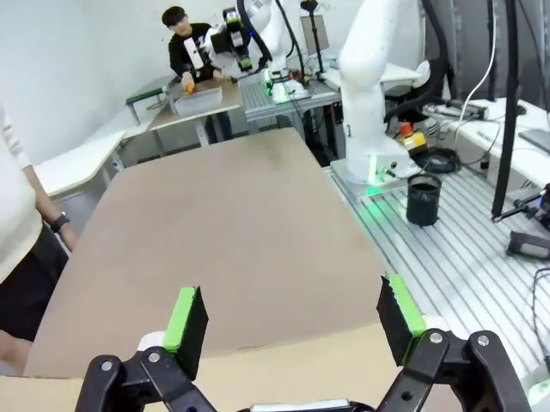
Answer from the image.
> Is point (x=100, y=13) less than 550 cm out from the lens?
Yes
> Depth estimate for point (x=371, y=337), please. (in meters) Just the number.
0.256
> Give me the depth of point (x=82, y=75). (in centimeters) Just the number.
216.3
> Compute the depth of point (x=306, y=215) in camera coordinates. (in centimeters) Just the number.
56.6
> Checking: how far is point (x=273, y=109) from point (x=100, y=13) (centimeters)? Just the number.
214.9
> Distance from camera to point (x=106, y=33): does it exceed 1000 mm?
Yes
